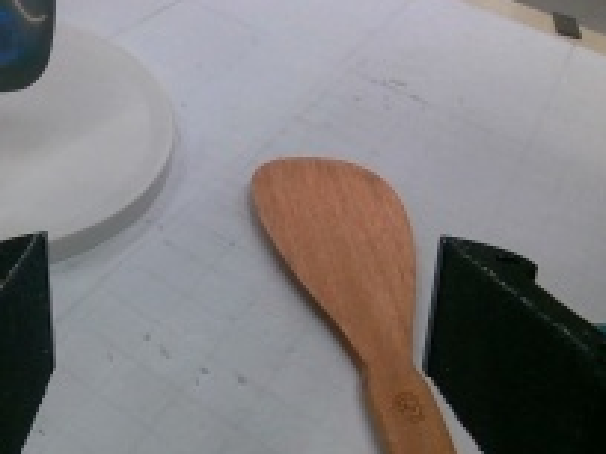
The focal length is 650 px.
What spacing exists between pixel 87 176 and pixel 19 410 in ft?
0.70

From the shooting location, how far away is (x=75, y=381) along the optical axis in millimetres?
217

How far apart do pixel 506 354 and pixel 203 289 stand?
188 millimetres

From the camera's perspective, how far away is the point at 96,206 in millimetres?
270

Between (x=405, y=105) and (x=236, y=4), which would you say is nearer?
(x=405, y=105)

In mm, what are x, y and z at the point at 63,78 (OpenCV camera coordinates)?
(-129, -81, 333)

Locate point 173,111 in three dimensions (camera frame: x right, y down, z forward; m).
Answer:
(-0.069, -0.062, 0.338)

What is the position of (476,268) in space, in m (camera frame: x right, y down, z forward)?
(0.024, 0.006, 0.100)

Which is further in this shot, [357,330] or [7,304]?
[357,330]

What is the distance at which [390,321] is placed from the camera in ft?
0.90

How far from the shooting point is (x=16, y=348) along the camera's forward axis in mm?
83

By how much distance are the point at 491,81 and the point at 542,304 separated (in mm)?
421

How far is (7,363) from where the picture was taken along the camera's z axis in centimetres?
7.9

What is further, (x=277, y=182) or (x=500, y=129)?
(x=500, y=129)

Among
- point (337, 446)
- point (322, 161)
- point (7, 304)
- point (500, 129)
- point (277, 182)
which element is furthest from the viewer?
point (500, 129)

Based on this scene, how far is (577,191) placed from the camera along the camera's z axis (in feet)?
1.32

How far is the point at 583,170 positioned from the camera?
0.42 m

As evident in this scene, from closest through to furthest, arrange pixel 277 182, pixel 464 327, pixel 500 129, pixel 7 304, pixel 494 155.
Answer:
1. pixel 7 304
2. pixel 464 327
3. pixel 277 182
4. pixel 494 155
5. pixel 500 129

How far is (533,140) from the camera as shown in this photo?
0.44 m

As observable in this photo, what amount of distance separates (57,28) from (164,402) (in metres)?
0.25

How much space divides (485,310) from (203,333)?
0.17 meters

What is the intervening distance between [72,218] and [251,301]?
0.272 ft

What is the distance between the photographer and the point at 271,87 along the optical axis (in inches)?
15.86
